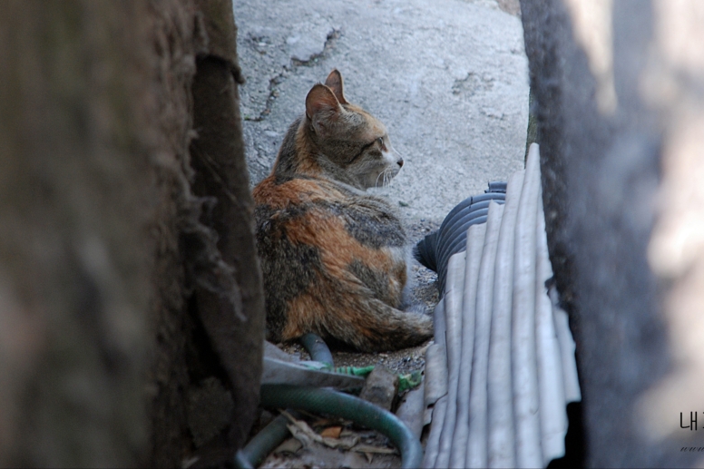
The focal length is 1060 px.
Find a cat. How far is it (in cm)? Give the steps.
Location: (334, 231)
Opposite edges: (317, 83), (351, 346)
Span in the image = sqrt((351 - 317)^2 + (346 - 83)^2) = 265 px
True span: about 29.0 cm
Depth = focal length * true span / span in the image = 1060 * 29.0 / 265 = 116.0 cm
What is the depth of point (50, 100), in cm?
57.1
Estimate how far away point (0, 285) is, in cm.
55.1
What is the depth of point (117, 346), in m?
0.58
